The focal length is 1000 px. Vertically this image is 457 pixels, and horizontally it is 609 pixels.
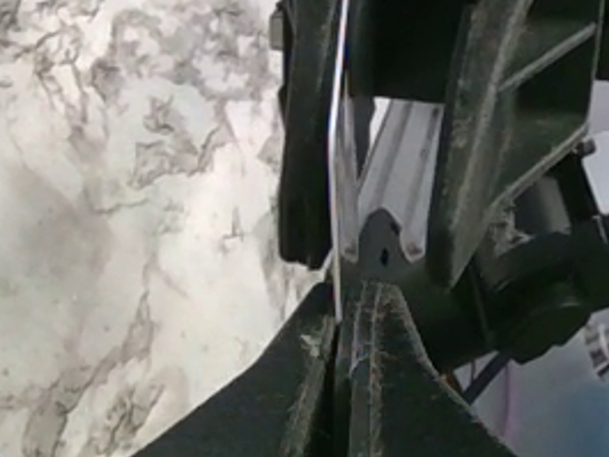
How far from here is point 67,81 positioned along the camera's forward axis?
43.9cm

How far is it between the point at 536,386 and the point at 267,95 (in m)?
0.298

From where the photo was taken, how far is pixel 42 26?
443 millimetres

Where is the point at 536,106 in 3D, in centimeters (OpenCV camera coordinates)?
(5.1, -2.7, 21.5)

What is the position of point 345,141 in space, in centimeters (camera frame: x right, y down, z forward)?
(0.8, -1.6, 18.2)

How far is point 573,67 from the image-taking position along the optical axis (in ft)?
0.708

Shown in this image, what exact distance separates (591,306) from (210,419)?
1.324 feet

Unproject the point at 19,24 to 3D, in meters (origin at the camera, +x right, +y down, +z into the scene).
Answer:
(-0.120, -0.087, 0.431)

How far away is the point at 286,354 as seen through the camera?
4.36 inches

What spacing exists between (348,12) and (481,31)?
0.025 m

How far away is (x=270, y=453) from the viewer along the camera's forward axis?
84 millimetres

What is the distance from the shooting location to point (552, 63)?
0.699ft

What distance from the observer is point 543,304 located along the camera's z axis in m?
0.465

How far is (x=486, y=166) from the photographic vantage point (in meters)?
0.181

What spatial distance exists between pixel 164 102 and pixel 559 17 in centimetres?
30.8

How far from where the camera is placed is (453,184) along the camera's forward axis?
0.164m
